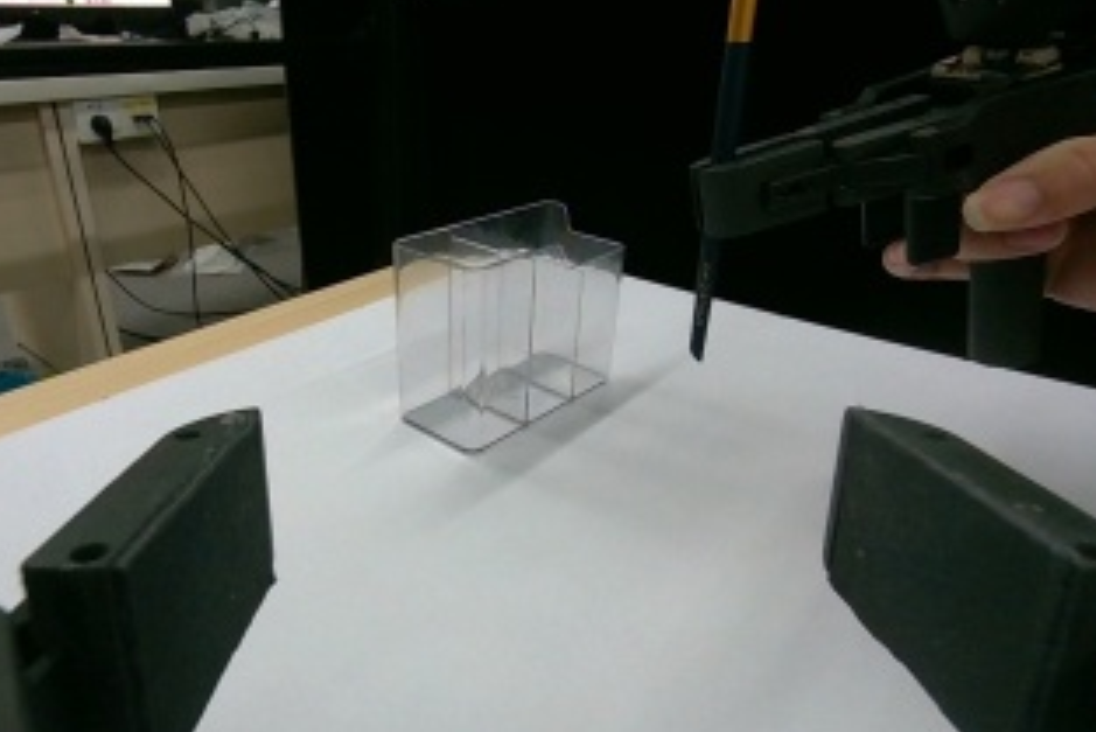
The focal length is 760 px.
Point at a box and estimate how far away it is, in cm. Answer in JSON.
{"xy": [502, 323], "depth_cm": 37.1}
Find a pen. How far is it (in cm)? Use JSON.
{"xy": [733, 106], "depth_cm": 24.2}
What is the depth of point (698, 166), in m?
0.255
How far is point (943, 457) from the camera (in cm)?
8.6
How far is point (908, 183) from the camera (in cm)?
23.7
